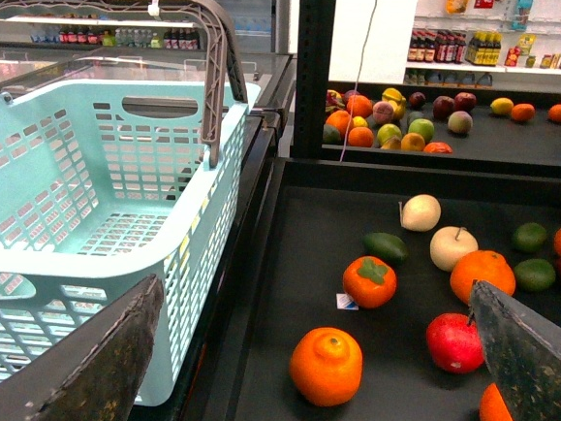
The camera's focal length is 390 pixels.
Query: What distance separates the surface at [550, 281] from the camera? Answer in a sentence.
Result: The surface at [550, 281] appears at a camera distance of 66.4 centimetres.
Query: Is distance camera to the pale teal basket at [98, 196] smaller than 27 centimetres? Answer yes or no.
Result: No
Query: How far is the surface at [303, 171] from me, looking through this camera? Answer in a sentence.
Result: The surface at [303, 171] is at a depth of 93.9 centimetres.
